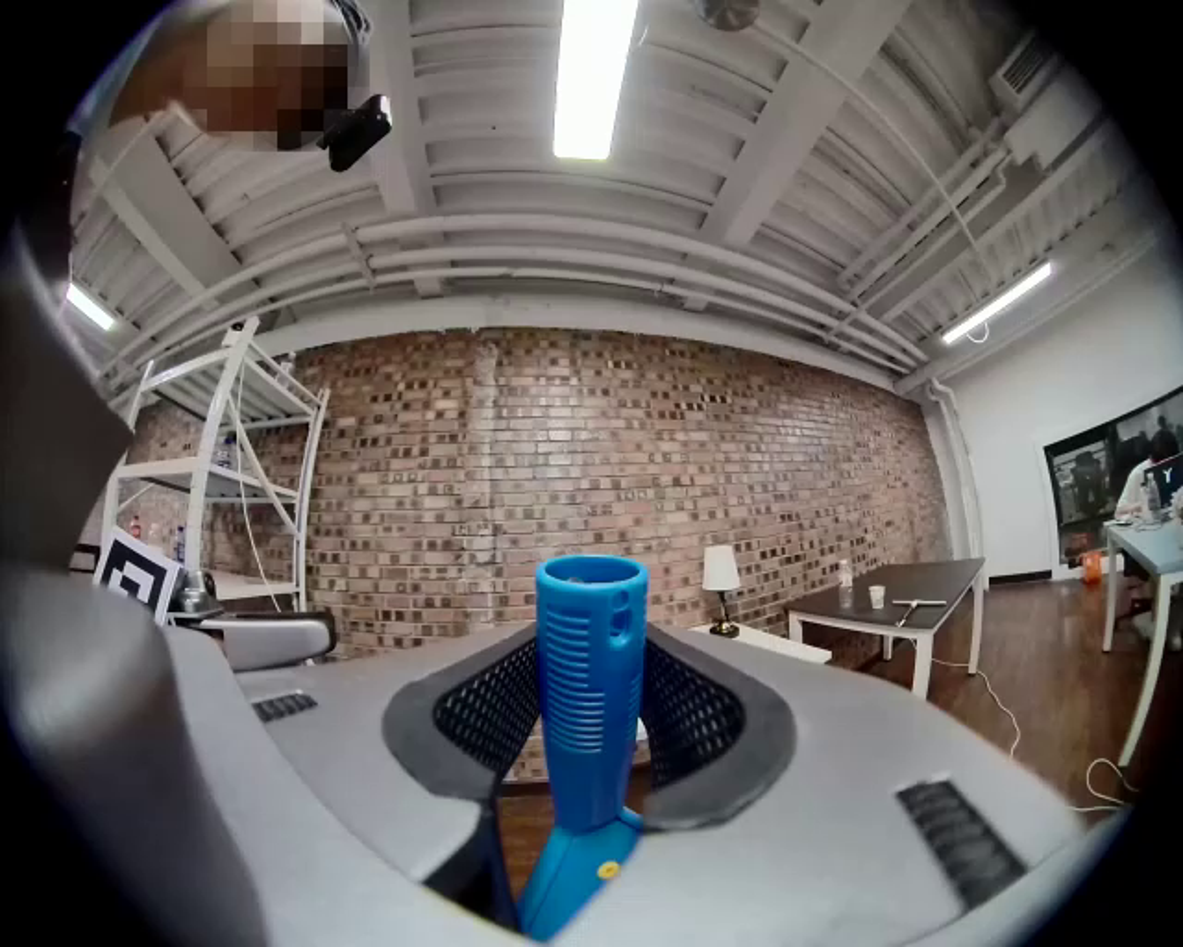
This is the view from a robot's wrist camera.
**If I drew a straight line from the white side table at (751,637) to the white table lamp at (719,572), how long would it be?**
About 12.0 inches.

